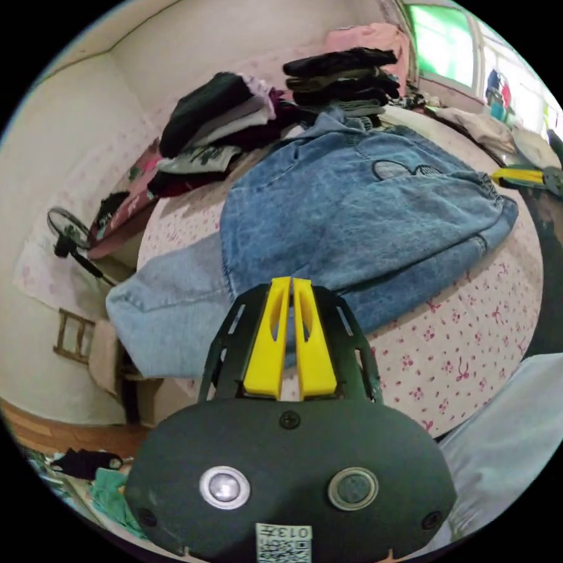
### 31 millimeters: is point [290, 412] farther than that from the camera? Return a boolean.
true

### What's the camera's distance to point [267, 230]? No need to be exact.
301 millimeters

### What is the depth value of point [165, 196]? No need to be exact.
471 millimeters

